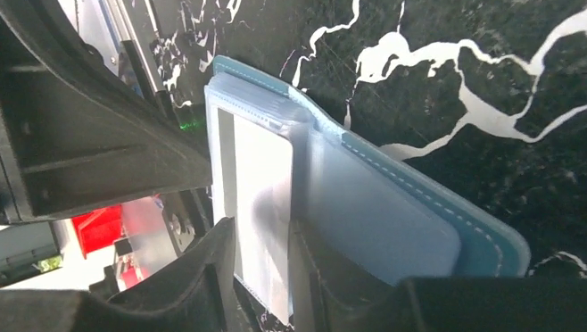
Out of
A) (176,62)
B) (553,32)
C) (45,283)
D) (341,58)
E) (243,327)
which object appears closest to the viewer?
(553,32)

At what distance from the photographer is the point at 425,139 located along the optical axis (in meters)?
0.108

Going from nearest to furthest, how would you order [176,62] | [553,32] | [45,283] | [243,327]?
[553,32] < [176,62] < [243,327] < [45,283]

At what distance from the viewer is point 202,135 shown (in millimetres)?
252

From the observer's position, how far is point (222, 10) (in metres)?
0.185

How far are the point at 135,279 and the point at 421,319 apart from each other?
850 mm

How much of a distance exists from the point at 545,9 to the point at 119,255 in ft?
2.632

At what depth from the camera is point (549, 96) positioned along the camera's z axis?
0.081m

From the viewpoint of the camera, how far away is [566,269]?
0.283ft

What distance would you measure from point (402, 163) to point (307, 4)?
0.064 m

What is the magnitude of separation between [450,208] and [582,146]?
3.2cm

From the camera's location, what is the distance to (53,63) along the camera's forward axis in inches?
5.21

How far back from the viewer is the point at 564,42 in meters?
0.077

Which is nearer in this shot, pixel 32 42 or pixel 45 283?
pixel 32 42

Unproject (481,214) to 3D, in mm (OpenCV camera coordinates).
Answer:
(46, 12, 98)

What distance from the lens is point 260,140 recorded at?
0.143 meters

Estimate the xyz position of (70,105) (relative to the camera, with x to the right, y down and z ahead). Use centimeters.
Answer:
(-8.7, -2.4, 14.5)

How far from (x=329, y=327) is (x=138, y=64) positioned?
338 mm

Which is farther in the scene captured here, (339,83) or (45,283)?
(45,283)

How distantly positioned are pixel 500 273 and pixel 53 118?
15.7 cm

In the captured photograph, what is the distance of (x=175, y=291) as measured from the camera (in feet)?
0.243

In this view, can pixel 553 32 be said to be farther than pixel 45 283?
No

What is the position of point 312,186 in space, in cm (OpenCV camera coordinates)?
(0.7, 0.7, 14.0)
